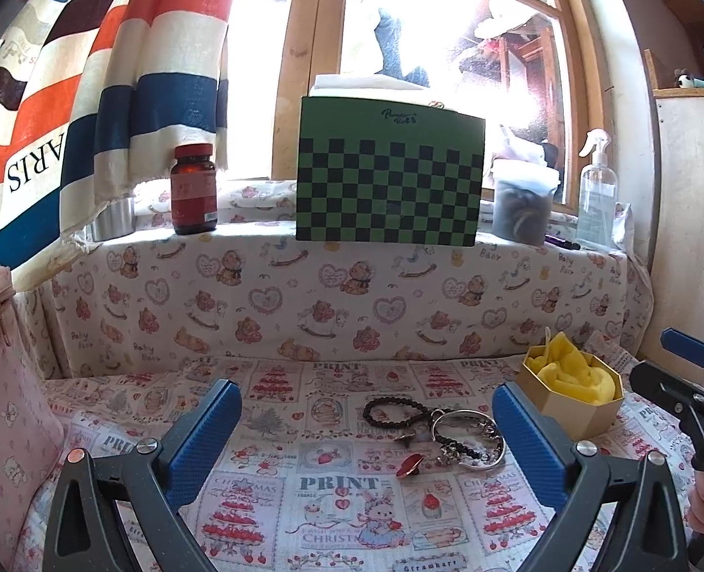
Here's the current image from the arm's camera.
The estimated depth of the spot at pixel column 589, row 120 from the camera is 39.8 cm.
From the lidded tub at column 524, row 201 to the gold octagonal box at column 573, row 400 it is 24.0 cm.
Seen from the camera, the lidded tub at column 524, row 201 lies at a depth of 31.3 cm.
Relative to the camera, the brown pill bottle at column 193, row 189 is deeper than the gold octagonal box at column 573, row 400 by 9.2 cm.
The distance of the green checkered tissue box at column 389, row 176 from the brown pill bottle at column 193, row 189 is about 20.6 cm.
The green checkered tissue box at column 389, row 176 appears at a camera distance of 24.6 cm.
